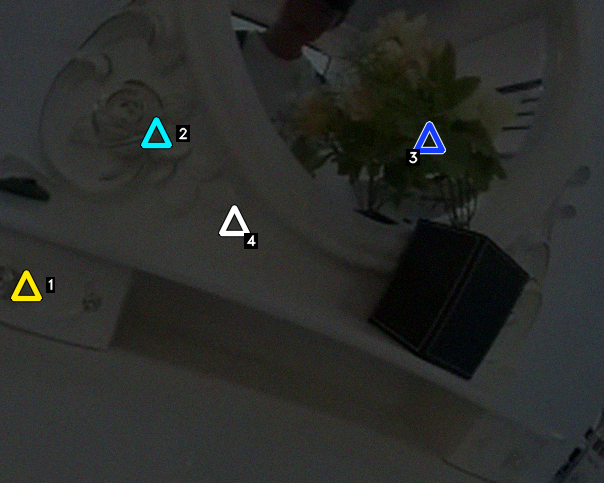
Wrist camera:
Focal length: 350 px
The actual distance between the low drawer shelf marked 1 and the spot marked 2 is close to 7.6 inches.
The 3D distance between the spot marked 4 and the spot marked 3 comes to 7.4 inches.
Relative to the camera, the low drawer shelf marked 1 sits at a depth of 7.6 inches.
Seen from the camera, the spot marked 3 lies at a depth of 11.1 inches.
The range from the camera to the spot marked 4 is 14.2 inches.
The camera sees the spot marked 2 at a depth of 12.6 inches.
